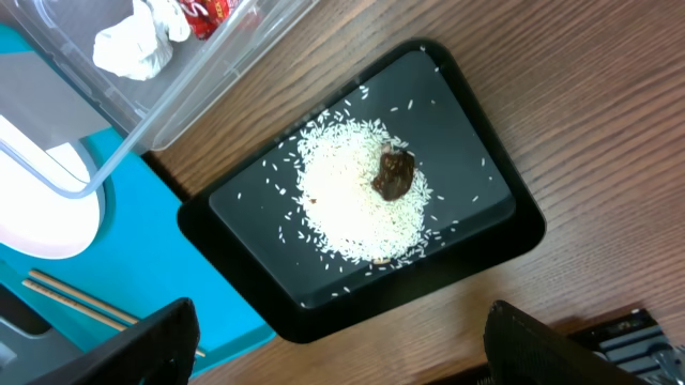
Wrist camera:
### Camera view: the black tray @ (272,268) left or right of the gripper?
Left!

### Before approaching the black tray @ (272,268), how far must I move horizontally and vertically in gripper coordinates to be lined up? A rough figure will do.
Shift 3 in left and 6 in down.

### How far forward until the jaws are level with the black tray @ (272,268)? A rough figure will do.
Something like 9 in.

